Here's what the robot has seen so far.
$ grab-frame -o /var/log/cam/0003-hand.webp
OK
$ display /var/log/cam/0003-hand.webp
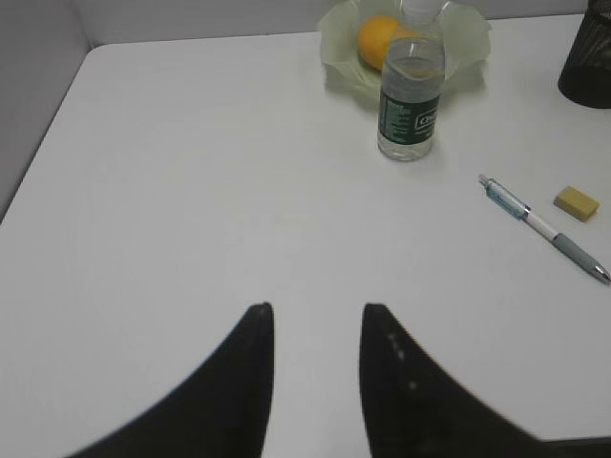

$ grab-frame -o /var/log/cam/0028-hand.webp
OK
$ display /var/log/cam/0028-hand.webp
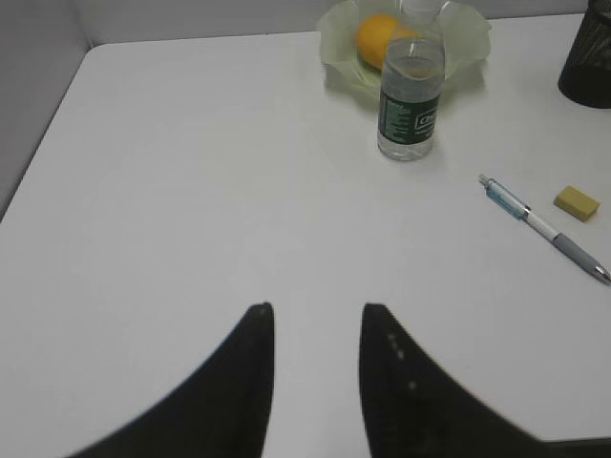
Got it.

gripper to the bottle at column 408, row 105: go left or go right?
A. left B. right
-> B. right
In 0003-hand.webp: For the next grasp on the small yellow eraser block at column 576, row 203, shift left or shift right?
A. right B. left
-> A. right
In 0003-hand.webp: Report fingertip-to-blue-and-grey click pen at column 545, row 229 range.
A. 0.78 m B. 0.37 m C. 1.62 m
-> B. 0.37 m
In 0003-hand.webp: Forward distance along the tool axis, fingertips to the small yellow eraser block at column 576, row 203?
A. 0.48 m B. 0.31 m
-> B. 0.31 m
